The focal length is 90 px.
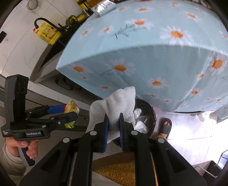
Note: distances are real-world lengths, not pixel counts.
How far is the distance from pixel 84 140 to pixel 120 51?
127mm

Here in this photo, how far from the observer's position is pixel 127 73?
18.7 cm

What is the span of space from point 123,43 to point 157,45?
0.166 ft

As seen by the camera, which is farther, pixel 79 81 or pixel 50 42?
pixel 50 42

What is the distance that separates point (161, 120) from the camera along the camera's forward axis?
77.7 centimetres

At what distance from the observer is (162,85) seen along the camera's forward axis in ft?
0.647

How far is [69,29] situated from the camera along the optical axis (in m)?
0.425

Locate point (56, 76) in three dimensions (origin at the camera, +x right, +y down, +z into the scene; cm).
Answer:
(-28.6, -9.3, 36.8)

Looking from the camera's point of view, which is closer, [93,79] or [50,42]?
[93,79]

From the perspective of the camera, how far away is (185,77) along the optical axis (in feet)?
0.436

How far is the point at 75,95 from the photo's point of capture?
2.822 ft

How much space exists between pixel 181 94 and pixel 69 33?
0.737 metres

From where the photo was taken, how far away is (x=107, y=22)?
0.176 metres

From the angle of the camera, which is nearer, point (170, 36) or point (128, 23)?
point (170, 36)

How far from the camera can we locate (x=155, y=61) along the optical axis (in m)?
0.126

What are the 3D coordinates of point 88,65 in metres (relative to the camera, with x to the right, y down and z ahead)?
(-0.054, -0.064, 0.182)

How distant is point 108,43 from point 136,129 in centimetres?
40.9
